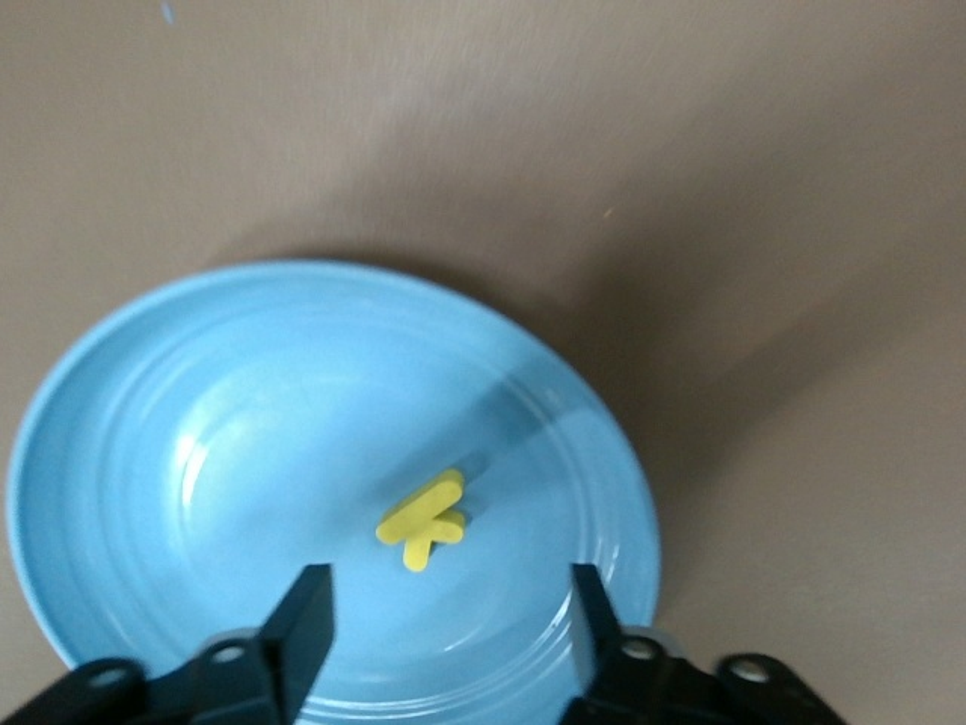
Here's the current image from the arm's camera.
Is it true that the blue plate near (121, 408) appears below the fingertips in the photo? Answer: No.
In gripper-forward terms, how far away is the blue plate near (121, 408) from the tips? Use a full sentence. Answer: The remaining forward travel before the fingers are even with the blue plate near (121, 408) is 18 millimeters.
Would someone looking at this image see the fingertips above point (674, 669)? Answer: Yes.
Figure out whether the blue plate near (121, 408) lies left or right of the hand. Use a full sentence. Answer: For alignment with the blue plate near (121, 408), the direction of travel is left.
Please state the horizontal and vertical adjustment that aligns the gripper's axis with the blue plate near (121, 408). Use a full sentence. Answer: Aligning the claw with the blue plate near (121, 408) in the gripper's frame takes 102 millimeters left and 49 millimeters up.
